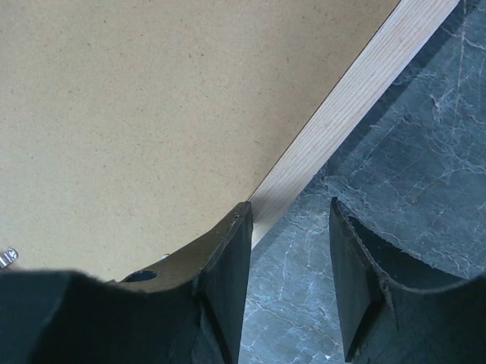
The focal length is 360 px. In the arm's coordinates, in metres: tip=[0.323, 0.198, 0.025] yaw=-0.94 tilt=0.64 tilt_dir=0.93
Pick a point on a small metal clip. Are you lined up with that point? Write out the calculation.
Small metal clip: pixel (7, 257)
Spot straight below the gripper: (293, 202)
Error right in the picture ~ -0.181 m
Error up in the picture ~ -0.053 m
Picture right, in the arm's axes = (cos(yaw), sin(yaw)) = (cos(-0.94), sin(-0.94)) = (0.590, -0.808)
Picture up, in the arm's axes = (-sin(yaw), cos(yaw)) = (0.808, 0.590)
Move = error right * picture right + error up * picture up = -0.181 * (0.590, -0.808) + (-0.053) * (0.808, 0.590) = (-0.150, 0.115) m
Goal = tip + move = (0.323, 0.198) + (-0.150, 0.115) = (0.173, 0.313) m
Distance to move = sqrt((-0.150)**2 + 0.115**2) = 0.189 m
Lined up (within 0.02 m)? 0.189 >= 0.02, so no
